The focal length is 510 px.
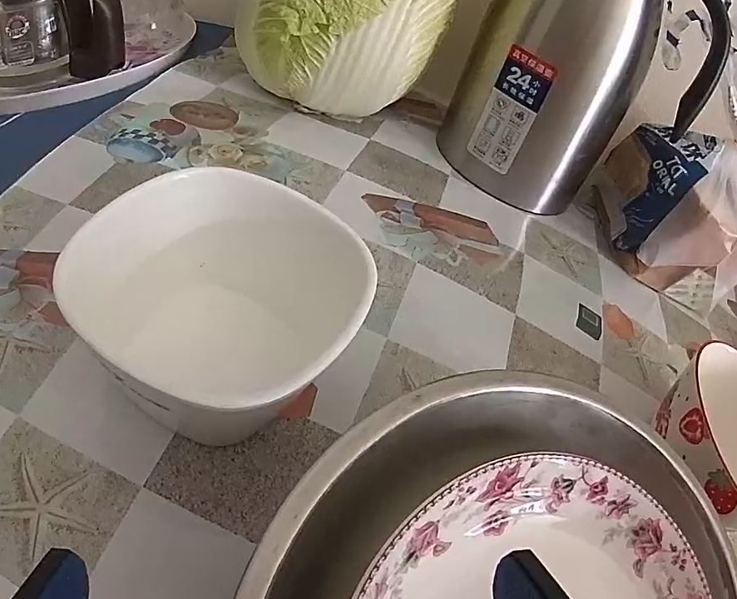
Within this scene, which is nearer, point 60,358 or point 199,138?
point 60,358

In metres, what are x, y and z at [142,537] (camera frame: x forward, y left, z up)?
(0.163, 0.084, -0.088)

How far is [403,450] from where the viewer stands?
0.513 feet

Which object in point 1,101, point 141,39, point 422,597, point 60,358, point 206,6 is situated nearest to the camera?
point 422,597

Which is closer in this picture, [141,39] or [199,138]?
[199,138]

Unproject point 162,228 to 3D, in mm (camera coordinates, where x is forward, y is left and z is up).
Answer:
(211, 88, 34)

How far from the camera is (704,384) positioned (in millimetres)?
279

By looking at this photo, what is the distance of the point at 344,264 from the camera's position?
0.207 m

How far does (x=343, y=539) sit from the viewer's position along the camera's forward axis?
0.434ft

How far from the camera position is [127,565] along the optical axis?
0.154m

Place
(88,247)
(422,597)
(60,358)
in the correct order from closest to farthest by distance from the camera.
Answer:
(422,597) → (88,247) → (60,358)

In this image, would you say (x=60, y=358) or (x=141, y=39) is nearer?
(x=60, y=358)

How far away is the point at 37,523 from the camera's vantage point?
0.495 feet

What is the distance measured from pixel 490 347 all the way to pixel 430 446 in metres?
0.130

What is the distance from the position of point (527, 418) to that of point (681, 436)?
12.1 cm

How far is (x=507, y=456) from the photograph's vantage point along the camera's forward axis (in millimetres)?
170

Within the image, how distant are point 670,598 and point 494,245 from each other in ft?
0.792

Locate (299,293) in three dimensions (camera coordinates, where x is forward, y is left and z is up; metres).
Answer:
(0.228, 0.030, 0.003)

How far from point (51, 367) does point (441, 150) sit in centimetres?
33.5

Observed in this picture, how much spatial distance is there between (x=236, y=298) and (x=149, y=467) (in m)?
0.095

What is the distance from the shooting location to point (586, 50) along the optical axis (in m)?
0.302

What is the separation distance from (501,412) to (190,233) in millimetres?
154

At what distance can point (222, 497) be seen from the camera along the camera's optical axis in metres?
0.184
